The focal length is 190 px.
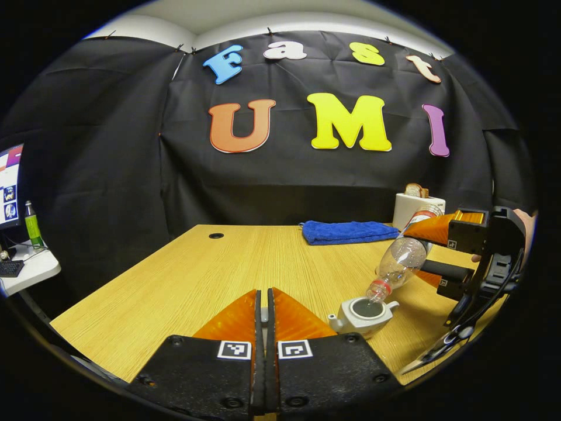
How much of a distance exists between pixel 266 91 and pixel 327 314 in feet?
3.07

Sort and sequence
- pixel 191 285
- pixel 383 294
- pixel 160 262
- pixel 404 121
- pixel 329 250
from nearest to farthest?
pixel 383 294 → pixel 191 285 → pixel 160 262 → pixel 329 250 → pixel 404 121

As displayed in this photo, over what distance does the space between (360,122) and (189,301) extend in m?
0.86

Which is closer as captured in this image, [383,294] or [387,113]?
[383,294]

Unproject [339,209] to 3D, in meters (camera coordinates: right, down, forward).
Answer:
(0.239, -0.007, 0.725)

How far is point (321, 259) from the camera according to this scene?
44.6 centimetres

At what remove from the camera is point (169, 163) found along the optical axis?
746 millimetres

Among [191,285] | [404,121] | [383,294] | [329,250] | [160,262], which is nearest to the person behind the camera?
[383,294]

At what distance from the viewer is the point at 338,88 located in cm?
63.4

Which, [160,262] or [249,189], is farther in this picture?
[249,189]

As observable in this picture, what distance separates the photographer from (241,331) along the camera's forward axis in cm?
8.2

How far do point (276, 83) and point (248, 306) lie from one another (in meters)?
0.95

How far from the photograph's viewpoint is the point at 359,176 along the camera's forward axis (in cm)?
68.5

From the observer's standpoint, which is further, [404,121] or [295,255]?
[404,121]

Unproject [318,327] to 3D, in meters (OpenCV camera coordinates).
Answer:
(0.024, 0.076, 0.087)

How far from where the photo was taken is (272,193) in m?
0.73

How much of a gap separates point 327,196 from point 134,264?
0.89 meters

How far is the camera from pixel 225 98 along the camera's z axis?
27.99 inches

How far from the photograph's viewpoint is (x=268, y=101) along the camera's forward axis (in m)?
0.70

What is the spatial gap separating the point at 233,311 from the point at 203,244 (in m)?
0.47

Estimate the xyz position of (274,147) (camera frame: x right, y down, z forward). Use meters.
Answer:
(-0.021, -0.290, 0.713)

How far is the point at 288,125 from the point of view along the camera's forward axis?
69.8cm

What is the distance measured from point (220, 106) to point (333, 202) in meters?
0.71
